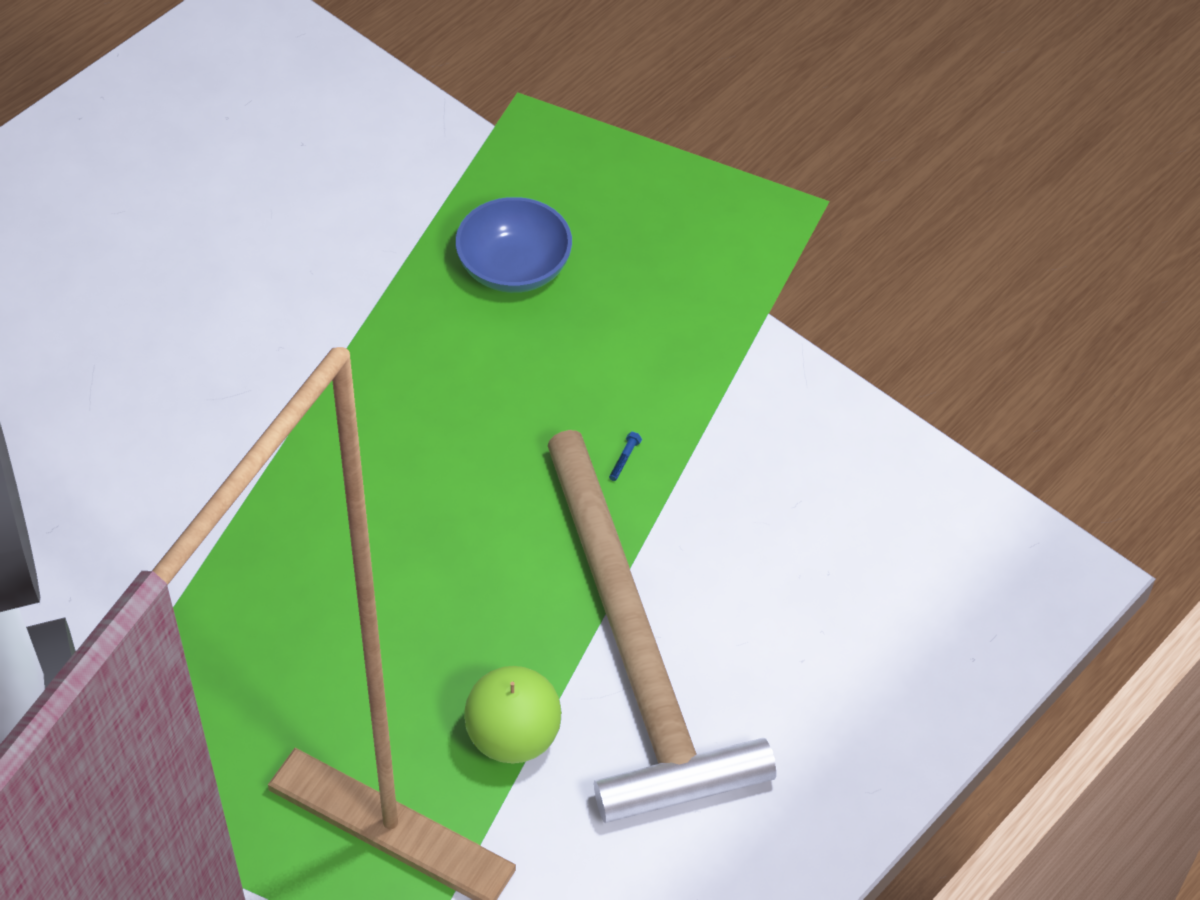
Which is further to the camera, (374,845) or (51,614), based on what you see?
(51,614)

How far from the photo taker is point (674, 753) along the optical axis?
149.0 cm

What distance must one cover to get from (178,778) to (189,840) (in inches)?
2.16

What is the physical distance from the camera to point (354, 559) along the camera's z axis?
4.040ft

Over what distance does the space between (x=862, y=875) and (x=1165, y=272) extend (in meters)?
1.592

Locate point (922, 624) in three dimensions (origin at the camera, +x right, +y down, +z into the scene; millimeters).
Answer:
(211, 114, 1579)

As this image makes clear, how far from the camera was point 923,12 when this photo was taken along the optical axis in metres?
3.155

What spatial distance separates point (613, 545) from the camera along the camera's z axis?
5.187 feet

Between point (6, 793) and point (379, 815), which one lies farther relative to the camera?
point (379, 815)

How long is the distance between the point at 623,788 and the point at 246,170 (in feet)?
1.957

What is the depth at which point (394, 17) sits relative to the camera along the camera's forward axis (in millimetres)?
3130

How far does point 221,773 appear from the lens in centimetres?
150.4

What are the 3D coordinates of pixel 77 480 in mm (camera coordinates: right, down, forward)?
(-353, 21, 1633)

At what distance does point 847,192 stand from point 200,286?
138.2cm

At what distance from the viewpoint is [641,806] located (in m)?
1.477

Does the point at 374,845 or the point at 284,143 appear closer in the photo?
the point at 374,845

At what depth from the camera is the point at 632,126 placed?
3025 mm
